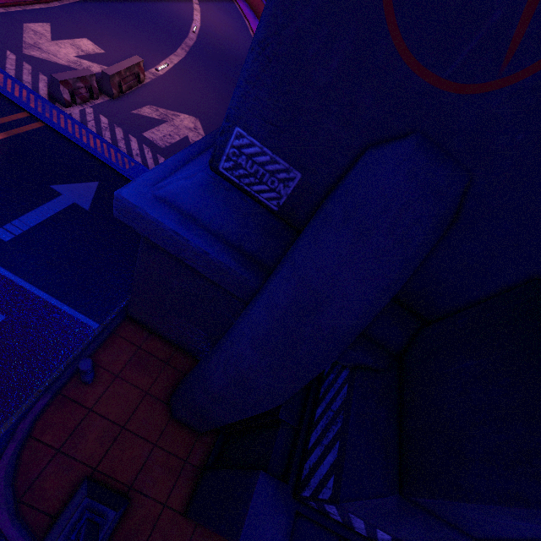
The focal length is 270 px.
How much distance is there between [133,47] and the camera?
13.1 metres

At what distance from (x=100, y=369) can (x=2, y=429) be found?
1.59 metres

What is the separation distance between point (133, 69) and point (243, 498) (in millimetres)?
14508

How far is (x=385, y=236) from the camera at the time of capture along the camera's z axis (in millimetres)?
2627

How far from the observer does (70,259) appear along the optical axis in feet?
21.7

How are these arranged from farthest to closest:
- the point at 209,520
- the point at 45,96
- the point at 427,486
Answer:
the point at 45,96 → the point at 209,520 → the point at 427,486

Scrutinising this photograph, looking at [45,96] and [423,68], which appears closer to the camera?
[423,68]

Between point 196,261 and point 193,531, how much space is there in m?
5.05

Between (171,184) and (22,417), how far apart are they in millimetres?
5050

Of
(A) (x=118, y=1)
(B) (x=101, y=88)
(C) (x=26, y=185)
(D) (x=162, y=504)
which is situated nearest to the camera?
(D) (x=162, y=504)

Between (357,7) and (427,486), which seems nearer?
(357,7)

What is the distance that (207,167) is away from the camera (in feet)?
11.4

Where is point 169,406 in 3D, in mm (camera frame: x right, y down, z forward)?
(-2150, 2888, 5758)

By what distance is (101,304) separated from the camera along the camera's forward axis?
639 cm

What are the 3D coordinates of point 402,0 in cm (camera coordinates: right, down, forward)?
(96, -196, 196)

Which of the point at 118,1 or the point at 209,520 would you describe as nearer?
the point at 209,520

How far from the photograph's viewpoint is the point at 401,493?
279 cm

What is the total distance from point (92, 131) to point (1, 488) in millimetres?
9488

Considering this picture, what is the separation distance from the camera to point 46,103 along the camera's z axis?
343 inches

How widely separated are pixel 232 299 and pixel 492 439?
3.43 m

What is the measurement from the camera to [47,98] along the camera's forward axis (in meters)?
8.95

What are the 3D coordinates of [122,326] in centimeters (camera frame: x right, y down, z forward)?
(-338, 128, 616)

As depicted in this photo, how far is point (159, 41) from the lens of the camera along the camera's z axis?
14.7 meters
